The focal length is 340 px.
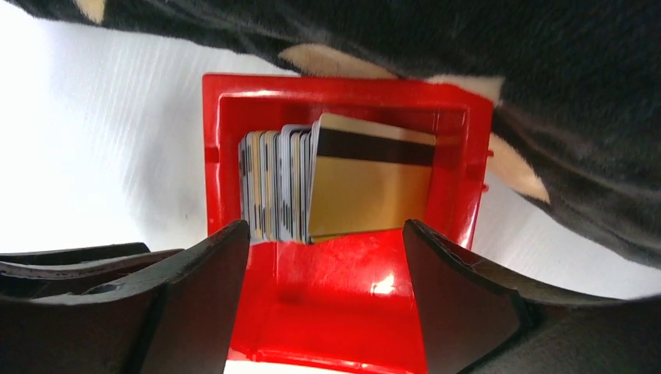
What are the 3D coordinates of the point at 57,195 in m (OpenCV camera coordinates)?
(-0.210, 0.006, 0.258)

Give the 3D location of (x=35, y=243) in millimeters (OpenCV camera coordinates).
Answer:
(-238, 45, 271)

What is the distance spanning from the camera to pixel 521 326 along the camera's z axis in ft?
0.192

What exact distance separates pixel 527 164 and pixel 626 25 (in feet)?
0.367

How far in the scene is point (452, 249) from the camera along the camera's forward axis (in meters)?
0.104

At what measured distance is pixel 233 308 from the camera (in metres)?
0.123

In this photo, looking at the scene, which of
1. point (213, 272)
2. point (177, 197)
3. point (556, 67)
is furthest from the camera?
point (177, 197)

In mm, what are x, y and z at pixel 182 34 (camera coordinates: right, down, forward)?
(-90, -94, 205)

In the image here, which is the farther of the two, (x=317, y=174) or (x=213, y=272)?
(x=317, y=174)

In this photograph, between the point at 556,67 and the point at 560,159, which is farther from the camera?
the point at 560,159

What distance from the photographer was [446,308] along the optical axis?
3.80 inches

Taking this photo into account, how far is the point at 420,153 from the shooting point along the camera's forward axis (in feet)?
0.576

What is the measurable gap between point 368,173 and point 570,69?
0.305 feet

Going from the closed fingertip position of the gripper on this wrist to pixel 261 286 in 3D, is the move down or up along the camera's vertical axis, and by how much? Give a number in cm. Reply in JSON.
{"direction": "down", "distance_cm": 5.0}

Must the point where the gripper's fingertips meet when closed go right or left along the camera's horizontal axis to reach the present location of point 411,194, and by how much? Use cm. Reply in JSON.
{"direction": "right", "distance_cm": 4.5}

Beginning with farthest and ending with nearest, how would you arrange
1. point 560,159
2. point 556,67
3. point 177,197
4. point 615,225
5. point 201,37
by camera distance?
point 177,197 → point 201,37 → point 615,225 → point 560,159 → point 556,67

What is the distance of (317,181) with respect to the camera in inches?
5.81

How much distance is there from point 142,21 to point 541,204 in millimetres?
260

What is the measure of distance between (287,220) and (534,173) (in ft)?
0.411

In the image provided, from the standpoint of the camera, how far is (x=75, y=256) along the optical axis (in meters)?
0.190

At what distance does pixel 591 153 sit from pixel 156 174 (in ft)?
0.813

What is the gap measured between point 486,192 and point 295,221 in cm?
12.5

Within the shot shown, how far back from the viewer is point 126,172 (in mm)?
245

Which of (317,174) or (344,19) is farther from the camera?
(317,174)

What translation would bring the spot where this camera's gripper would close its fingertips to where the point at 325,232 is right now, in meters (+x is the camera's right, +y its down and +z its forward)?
(0.000, 0.004, 0.005)

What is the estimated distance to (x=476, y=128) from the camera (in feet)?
0.454

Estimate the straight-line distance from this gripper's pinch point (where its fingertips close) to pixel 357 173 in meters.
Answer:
0.029
